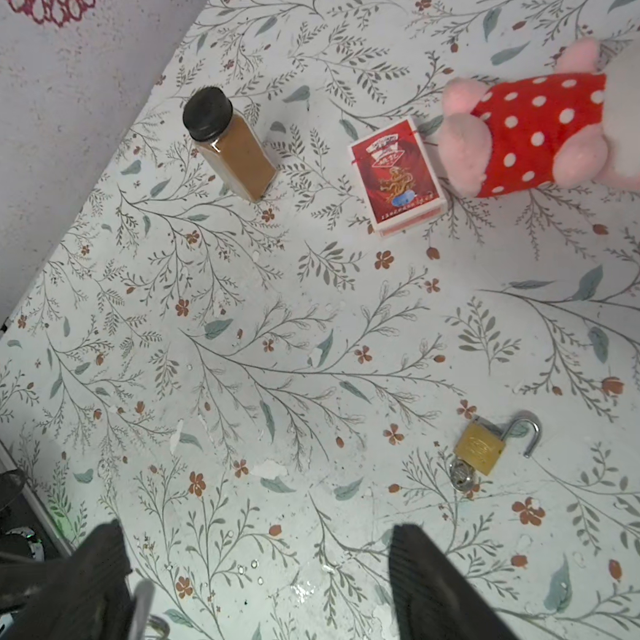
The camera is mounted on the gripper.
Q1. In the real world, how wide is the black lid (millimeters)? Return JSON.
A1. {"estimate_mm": 42}

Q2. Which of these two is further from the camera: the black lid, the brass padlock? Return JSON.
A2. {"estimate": "black lid"}

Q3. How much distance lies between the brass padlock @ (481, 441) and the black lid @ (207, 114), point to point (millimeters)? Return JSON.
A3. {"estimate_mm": 315}

